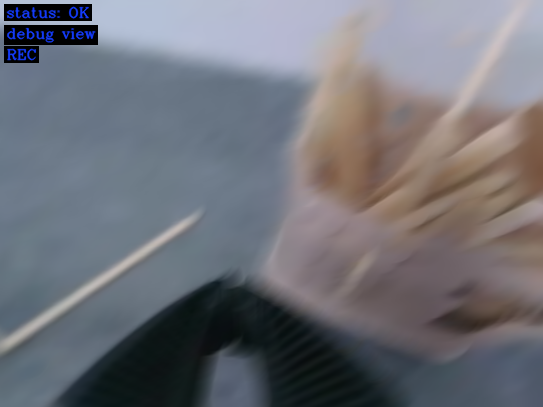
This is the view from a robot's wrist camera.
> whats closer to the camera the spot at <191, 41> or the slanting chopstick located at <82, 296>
The slanting chopstick located at <82, 296>
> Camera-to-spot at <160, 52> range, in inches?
15.1 in
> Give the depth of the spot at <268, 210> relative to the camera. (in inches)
13.1 in
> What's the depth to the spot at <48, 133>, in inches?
13.5 in
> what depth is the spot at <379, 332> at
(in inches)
11.9 in
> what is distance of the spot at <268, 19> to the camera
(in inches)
14.9 in
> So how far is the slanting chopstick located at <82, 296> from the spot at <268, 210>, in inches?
5.5 in
